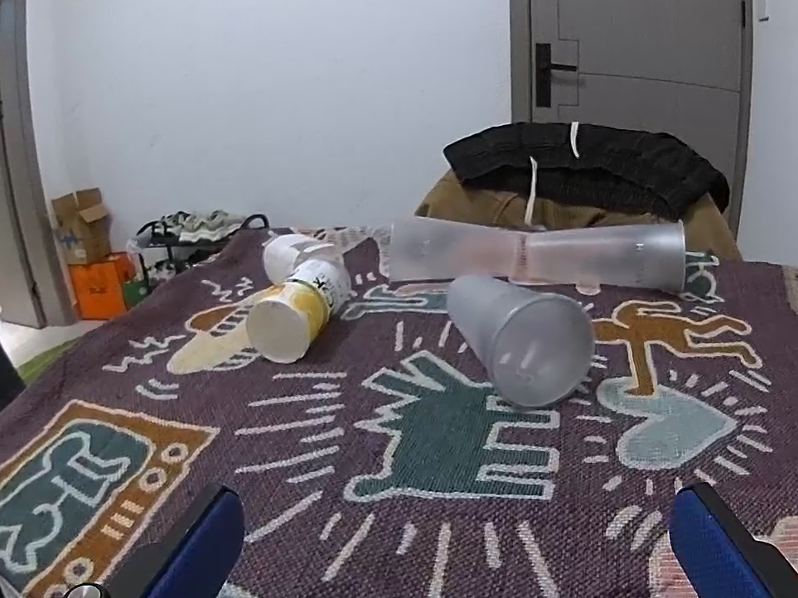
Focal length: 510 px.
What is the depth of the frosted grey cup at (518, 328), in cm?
36.8
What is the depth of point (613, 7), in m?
1.47
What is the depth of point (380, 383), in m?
0.42
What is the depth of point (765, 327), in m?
0.48
